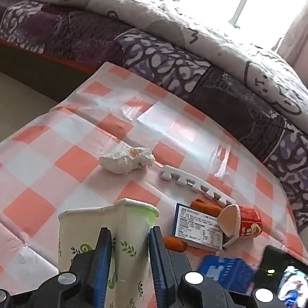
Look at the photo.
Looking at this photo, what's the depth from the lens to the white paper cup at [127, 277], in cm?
about 10.0 cm

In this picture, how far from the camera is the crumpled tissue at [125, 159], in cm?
about 35.9 cm

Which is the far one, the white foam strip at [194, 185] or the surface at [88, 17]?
the surface at [88, 17]

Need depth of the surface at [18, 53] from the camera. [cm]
about 77.2 cm

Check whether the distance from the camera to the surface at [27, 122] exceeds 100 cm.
no

